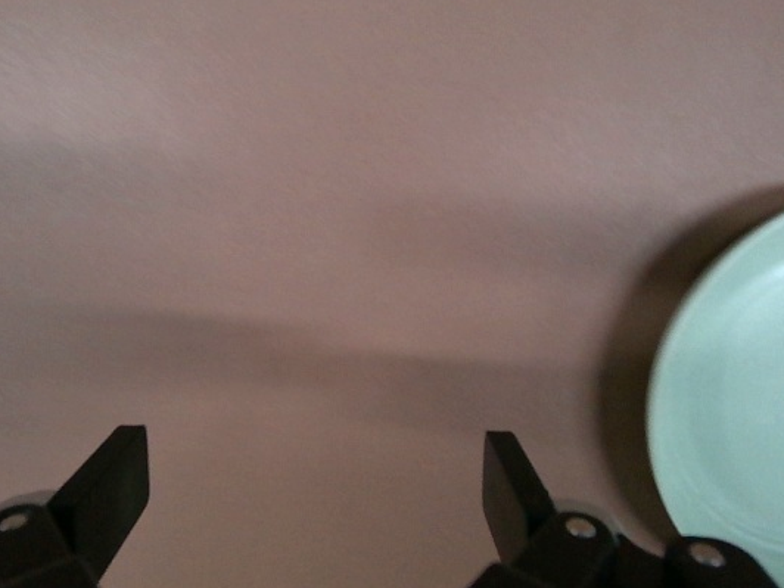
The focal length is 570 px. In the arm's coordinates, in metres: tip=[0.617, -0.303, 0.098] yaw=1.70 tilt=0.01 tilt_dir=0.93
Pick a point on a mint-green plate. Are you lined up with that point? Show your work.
Mint-green plate: pixel (733, 416)
Where the gripper would land: (328, 356)
Offset right in the image ≈ 0.184 m
Offset up in the image ≈ -0.029 m
Image right, in the arm's axes = (cos(yaw), sin(yaw)) = (cos(1.70), sin(1.70)) = (-0.129, 0.992)
Image up, in the arm's axes = (-sin(yaw), cos(yaw)) = (-0.992, -0.129)
Move = offset right × image right + offset up × image up = 0.184 × (-0.129, 0.992) + (-0.029) × (-0.992, -0.129) = (0.005, 0.186) m
Target = tip + move = (0.617, -0.303) + (0.005, 0.186) = (0.622, -0.117) m
Distance to move = √(0.005² + 0.186²) = 0.186 m
Lined up (within 0.02 m)? 0.186 ≥ 0.02, so no
